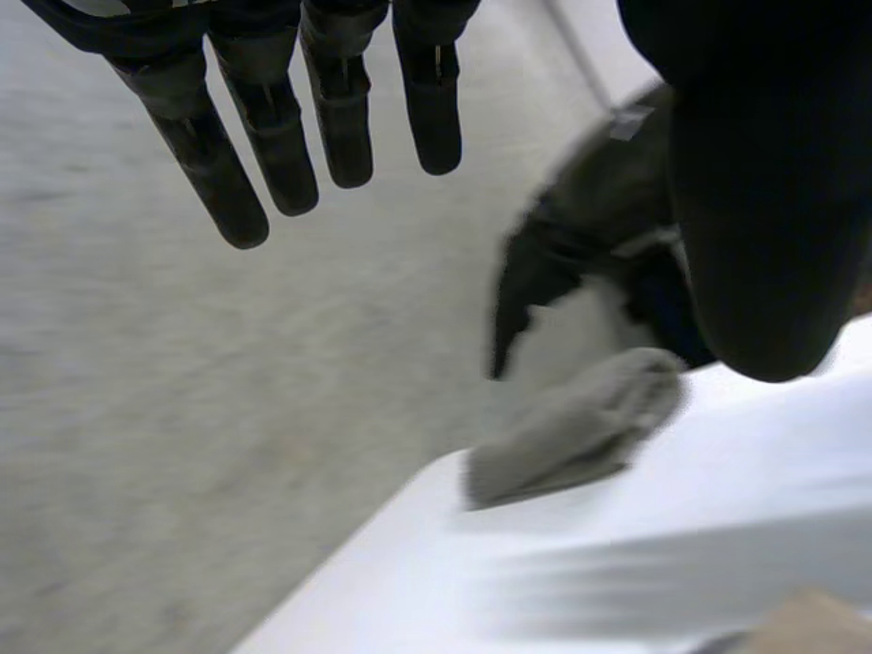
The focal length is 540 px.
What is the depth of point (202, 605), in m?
0.586
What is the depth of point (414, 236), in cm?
109.9
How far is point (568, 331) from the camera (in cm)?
141.9
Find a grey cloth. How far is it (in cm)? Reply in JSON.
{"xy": [579, 435], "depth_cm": 47.0}
